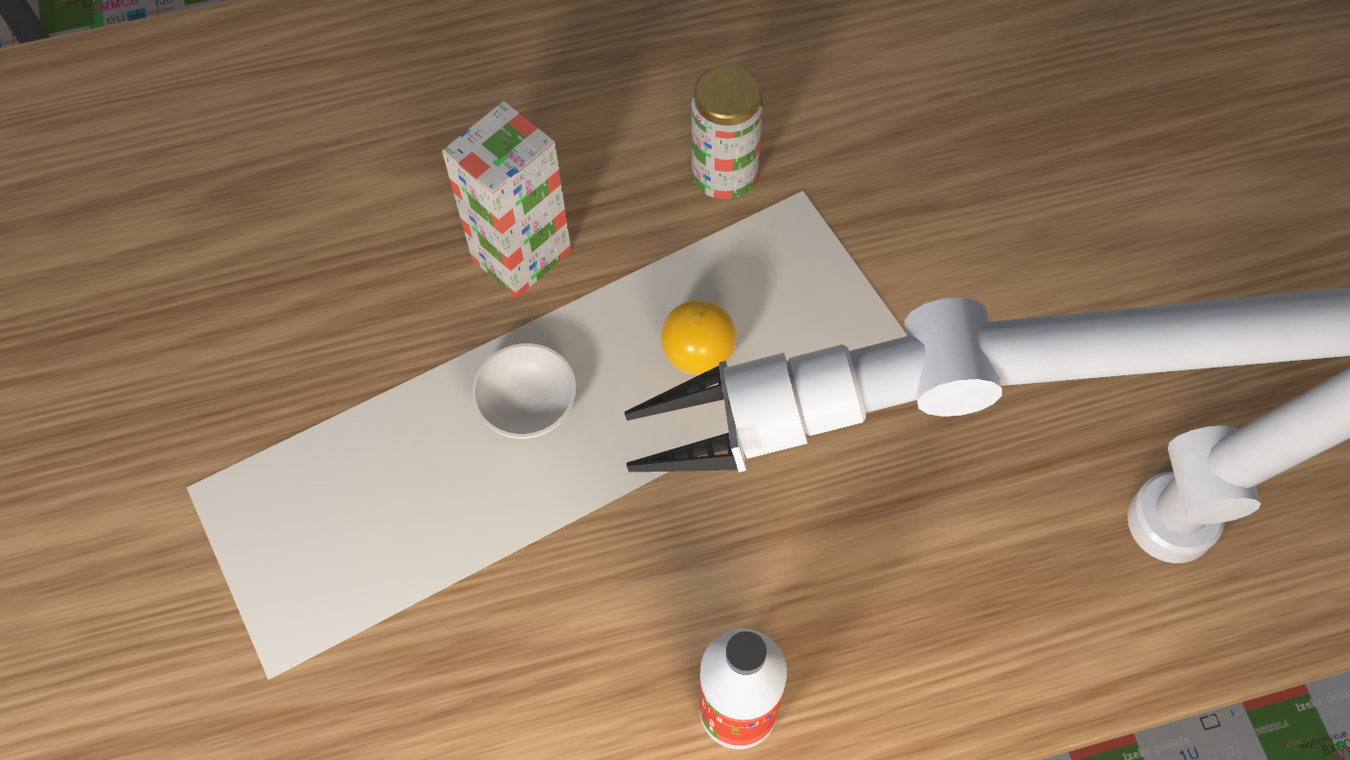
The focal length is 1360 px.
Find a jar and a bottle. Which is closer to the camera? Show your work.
Jar: at (726, 131), depth ≈ 130.1 cm
Bottle: at (741, 688), depth ≈ 102.4 cm
Comparison: 102.4 < 130.1
Closer to the camera: bottle
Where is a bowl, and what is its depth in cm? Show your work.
Pixel: (524, 391)
Edges: (472, 391), (575, 391)
Span in the image = 575 - 472 = 103 px
Real span ≈ 9.7 cm
Distance = focal length * real span / span in the image = 1360 * 9.7 / 103 = 128.1 cm
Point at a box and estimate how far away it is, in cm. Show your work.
Pixel: (509, 198)
Edges: (459, 213), (560, 185)
Span in the image = sqrt((560 - 459)^2 + (213 - 185)^2) = 105 px
Real span ≈ 10.1 cm
Distance = focal length * real span / span in the image = 1360 * 10.1 / 105 = 130.8 cm
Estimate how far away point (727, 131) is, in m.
1.300
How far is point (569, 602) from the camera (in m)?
1.219
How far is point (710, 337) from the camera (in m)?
1.265
